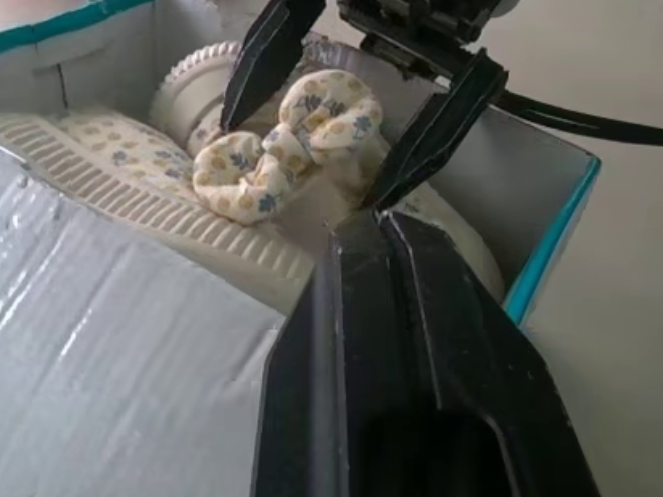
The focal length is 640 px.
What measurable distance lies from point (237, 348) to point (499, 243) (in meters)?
0.133

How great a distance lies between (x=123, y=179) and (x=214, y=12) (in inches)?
4.10

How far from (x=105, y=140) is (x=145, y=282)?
9.2 cm

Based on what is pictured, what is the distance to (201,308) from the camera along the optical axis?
0.493 ft

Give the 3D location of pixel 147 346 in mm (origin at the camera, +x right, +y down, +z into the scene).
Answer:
(-43, 23, 151)

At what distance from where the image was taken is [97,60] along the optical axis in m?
0.269

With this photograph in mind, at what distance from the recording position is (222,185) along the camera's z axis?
0.637 feet

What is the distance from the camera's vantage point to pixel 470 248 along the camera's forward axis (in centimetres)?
22.7

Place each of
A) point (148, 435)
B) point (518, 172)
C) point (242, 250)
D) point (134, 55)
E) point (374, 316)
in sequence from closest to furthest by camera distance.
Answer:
point (374, 316) < point (148, 435) < point (242, 250) < point (518, 172) < point (134, 55)

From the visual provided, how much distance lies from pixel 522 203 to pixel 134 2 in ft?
0.616

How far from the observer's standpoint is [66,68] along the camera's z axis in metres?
0.258

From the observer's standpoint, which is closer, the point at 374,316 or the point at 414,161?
the point at 374,316

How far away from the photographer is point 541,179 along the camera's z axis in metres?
0.224

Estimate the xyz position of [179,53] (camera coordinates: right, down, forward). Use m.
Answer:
(-0.071, -0.091, 0.289)

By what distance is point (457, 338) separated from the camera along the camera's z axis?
65mm

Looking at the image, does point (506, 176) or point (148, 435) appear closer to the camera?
point (148, 435)

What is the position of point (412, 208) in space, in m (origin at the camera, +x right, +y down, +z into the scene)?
(0.028, -0.014, 0.220)

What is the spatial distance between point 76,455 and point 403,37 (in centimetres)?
16.5

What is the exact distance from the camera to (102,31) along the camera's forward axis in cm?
26.5

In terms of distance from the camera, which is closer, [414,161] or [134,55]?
[414,161]

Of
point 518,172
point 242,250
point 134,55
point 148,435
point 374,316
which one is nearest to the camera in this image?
point 374,316

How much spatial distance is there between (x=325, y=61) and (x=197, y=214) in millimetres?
93

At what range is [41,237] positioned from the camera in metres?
0.165
